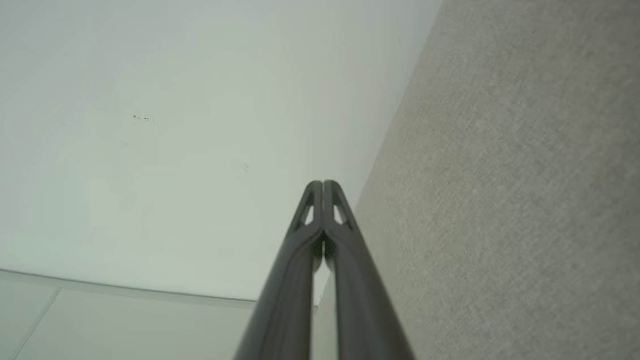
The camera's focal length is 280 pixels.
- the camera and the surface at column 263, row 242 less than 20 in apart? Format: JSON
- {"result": false}
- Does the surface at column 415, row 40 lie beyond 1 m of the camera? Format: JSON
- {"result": false}
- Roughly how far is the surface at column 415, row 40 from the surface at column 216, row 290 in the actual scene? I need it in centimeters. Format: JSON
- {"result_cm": 101.0}
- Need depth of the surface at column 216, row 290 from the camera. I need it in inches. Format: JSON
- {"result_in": 39.9}
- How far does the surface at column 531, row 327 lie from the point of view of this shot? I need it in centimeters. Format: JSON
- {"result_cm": 14.6}
